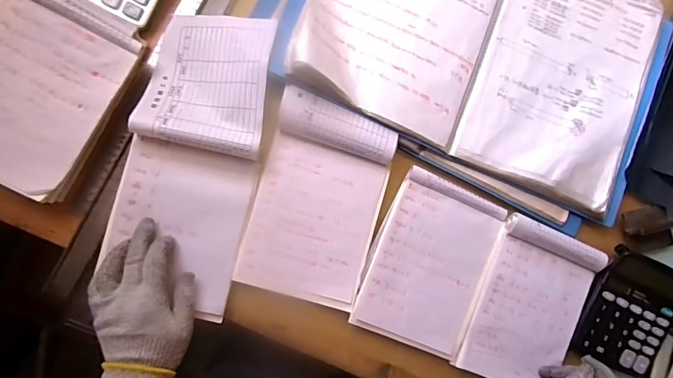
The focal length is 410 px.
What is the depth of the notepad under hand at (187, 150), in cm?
44.9
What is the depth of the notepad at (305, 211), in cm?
46.6
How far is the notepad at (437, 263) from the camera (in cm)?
48.7
